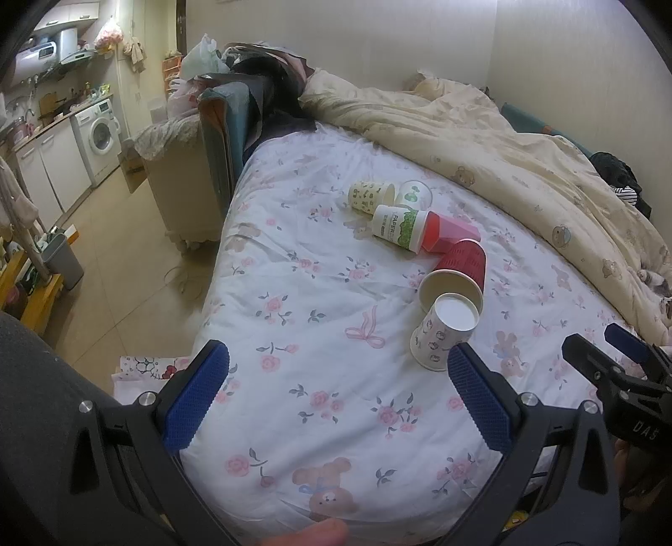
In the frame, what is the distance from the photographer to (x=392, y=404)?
0.782 ft

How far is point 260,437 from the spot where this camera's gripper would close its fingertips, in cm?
14.6

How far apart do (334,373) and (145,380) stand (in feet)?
1.84

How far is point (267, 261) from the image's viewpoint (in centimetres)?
35.8

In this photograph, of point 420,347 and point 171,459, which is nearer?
point 171,459

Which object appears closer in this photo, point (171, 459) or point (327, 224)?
point (171, 459)

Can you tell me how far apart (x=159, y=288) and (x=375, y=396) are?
1.02 metres

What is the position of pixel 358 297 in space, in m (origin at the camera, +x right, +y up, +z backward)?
(0.026, -0.036, -0.337)

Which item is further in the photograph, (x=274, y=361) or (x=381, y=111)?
(x=381, y=111)

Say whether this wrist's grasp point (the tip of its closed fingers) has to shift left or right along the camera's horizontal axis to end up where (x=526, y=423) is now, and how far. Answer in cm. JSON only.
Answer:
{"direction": "right", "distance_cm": 5.6}

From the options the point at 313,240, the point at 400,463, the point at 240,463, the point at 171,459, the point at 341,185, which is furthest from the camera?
the point at 341,185

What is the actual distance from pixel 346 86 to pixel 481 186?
2.962 ft

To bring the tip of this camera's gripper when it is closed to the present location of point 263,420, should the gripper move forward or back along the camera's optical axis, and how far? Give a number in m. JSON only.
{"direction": "forward", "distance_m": 0.071}

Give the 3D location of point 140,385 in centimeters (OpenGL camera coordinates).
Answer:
(-50.3, -29.4, -46.5)

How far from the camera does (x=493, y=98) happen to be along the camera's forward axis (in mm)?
1248

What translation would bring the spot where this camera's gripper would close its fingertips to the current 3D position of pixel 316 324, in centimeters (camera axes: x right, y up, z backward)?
(-2.5, -3.0, -17.0)

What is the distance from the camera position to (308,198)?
0.49 metres

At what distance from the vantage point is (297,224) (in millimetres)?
430

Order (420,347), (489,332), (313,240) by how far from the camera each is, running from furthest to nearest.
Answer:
(313,240) > (489,332) > (420,347)

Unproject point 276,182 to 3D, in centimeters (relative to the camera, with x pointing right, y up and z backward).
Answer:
(-12.7, 18.0, -50.3)

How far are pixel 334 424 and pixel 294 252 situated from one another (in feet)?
0.82

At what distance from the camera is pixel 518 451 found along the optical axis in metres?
0.04

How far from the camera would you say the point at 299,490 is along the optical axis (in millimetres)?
160

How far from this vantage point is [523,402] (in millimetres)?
60

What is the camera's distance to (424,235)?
38.4 centimetres

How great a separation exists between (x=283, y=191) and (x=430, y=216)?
0.28 metres

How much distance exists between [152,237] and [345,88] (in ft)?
4.00
